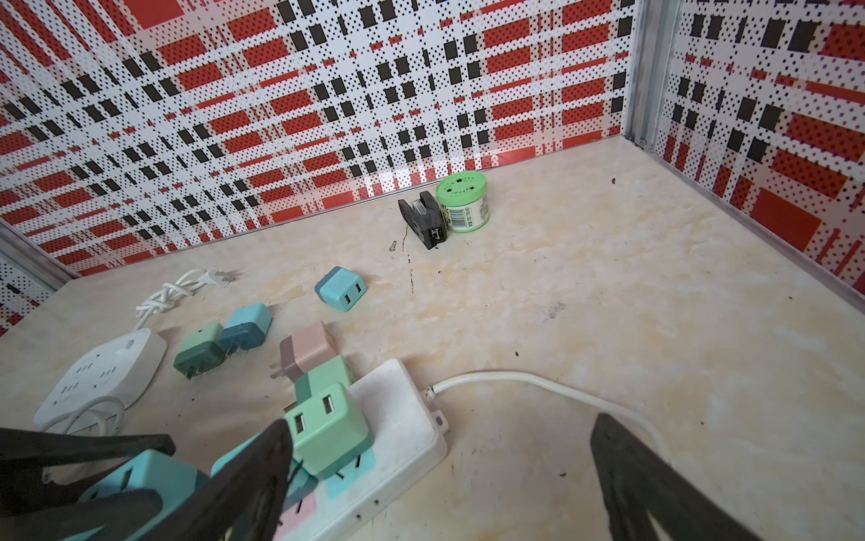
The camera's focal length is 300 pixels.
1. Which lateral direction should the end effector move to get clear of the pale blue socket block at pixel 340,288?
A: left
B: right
B
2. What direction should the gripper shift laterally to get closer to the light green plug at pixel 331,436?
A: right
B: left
B
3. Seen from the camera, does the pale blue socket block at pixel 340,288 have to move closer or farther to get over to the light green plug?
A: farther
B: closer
B
